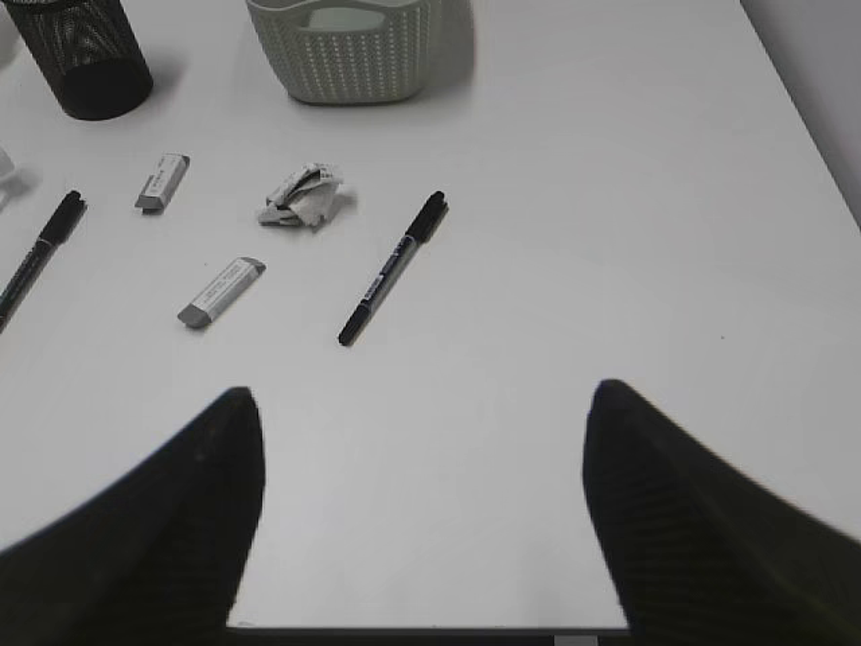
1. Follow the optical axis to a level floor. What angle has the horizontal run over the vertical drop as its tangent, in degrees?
Approx. 35°
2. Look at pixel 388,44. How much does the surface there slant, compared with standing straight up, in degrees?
Approx. 3°
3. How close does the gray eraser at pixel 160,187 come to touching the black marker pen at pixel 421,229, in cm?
Approx. 17.3 cm
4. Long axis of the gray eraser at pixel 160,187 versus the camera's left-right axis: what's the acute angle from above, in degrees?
Approx. 79°
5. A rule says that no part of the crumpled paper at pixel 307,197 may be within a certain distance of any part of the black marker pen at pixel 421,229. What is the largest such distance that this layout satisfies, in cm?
Approx. 5.5 cm
